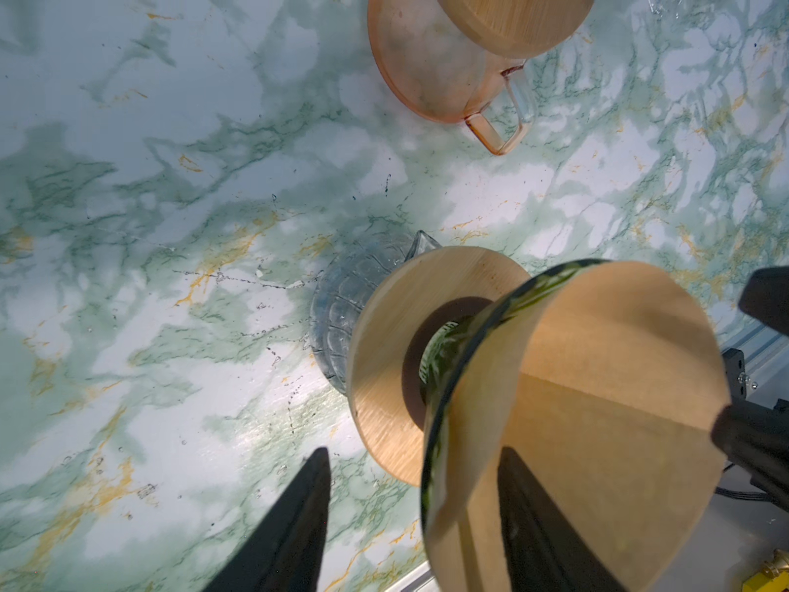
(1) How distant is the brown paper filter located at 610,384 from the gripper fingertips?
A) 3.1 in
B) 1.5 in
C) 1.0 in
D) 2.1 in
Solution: A) 3.1 in
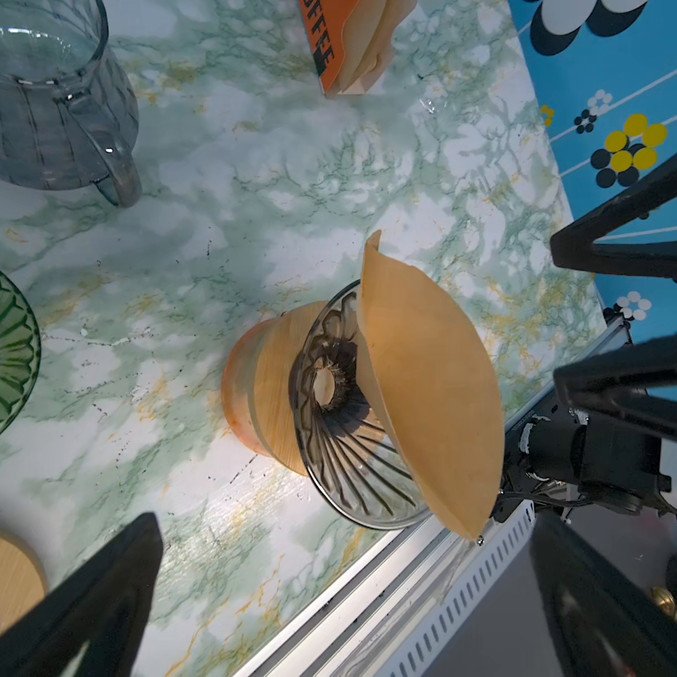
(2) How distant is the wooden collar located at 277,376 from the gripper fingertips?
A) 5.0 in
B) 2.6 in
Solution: A) 5.0 in
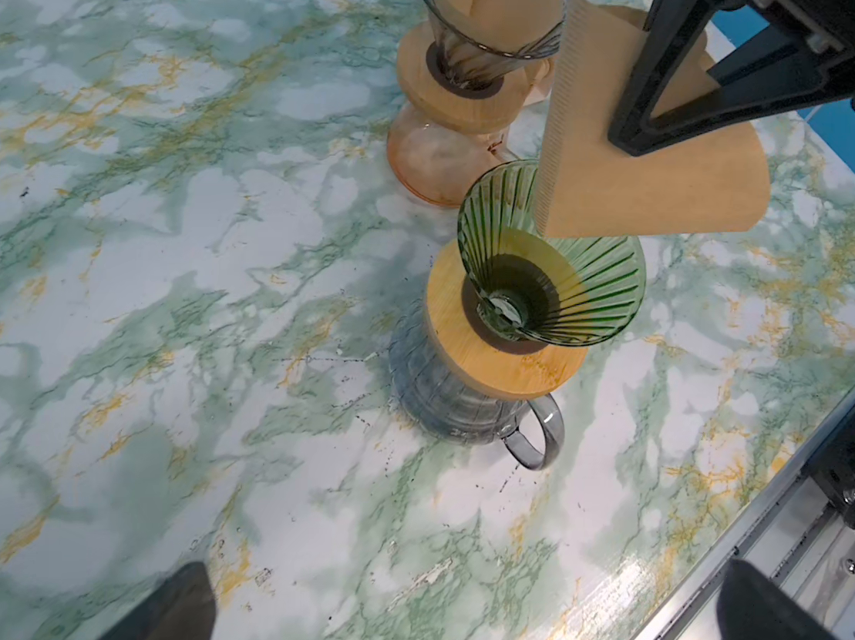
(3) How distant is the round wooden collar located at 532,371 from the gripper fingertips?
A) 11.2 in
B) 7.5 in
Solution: B) 7.5 in
